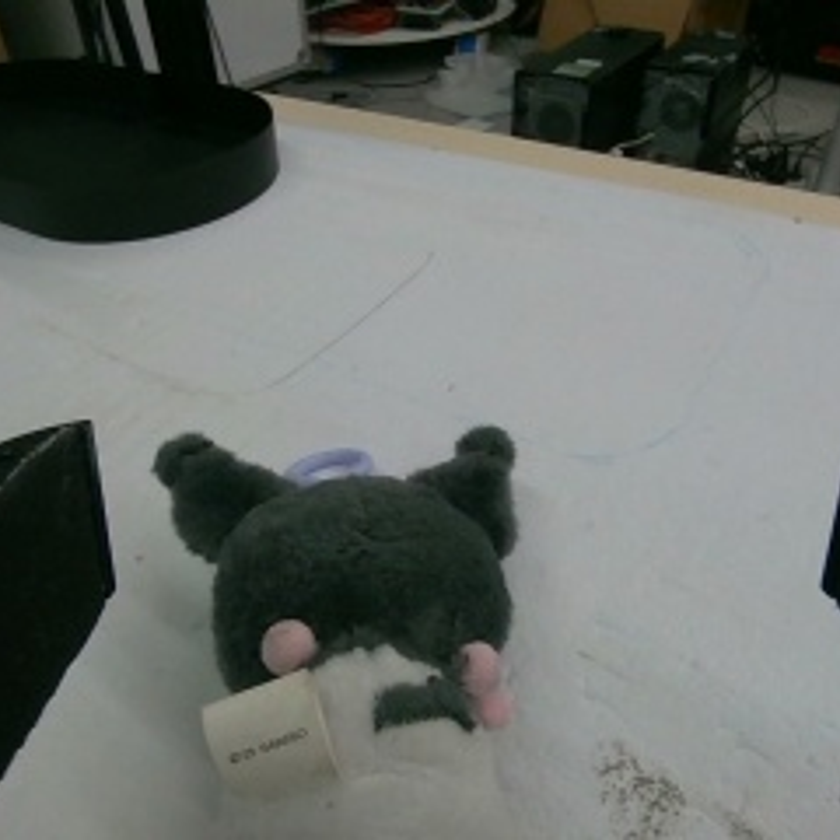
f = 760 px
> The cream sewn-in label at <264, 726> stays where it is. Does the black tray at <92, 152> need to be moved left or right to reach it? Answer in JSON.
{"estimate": "right"}
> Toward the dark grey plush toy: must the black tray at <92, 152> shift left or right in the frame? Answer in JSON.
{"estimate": "right"}
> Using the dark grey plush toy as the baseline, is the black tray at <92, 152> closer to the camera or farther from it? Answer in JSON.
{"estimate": "farther"}
